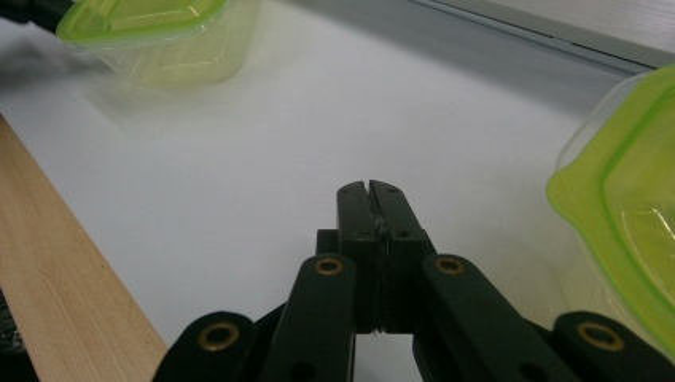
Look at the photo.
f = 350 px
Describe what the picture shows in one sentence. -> A black robotic gripper points over a white surface, with clear containers with green lids at the upper left and right and a wood-coloured edge at the left.
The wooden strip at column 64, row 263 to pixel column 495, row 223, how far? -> 241 mm
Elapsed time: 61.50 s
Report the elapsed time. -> The elapsed time is 61.50 s.
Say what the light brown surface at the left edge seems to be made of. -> It seems to be made of wood or a wood-look laminate.
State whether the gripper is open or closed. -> The gripper is closed.
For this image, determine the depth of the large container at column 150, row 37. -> 194 mm
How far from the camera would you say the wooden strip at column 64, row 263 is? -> 204 mm
